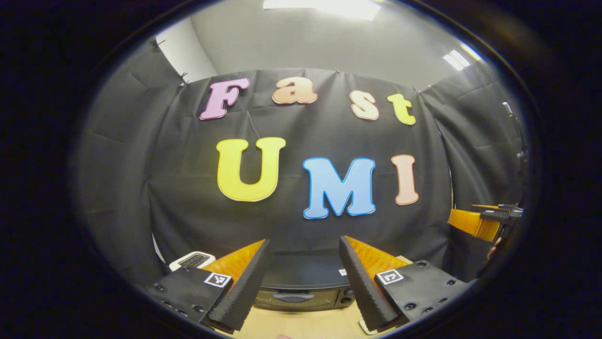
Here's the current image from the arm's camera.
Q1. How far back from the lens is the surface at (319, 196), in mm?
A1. 674 millimeters

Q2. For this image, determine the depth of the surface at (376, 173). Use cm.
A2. 70.1 centimeters

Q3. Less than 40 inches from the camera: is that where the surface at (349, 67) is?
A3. no

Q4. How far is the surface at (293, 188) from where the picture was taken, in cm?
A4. 67.4 centimeters

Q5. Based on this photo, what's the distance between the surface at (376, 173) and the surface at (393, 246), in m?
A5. 0.498 meters

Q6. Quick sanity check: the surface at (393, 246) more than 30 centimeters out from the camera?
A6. yes

